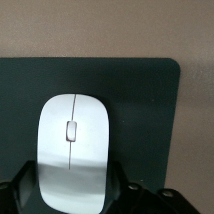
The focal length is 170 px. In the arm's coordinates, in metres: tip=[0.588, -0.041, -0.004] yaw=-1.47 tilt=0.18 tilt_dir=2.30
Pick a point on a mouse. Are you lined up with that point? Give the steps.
Mouse: at (73, 149)
Going straight down, the gripper lands at: (73, 174)
Offset right in the image ≈ 0.005 m
Offset up in the image ≈ 0.034 m
Image right, in the arm's axes = (cos(yaw), sin(yaw)) = (cos(-1.47), sin(-1.47)) = (0.101, -0.995)
Image up, in the arm's axes = (-sin(yaw), cos(yaw)) = (0.995, 0.101)
Move = offset right * image right + offset up * image up = 0.005 * (0.101, -0.995) + 0.034 * (0.995, 0.101) = (0.034, -0.002) m
New position = tip + move = (0.588, -0.041) + (0.034, -0.002) = (0.622, -0.043) m
Length of the move = sqrt(0.034^2 + (-0.002)^2) = 0.034 m
Lined up (within 0.02 m)? 0.034 >= 0.02, so no
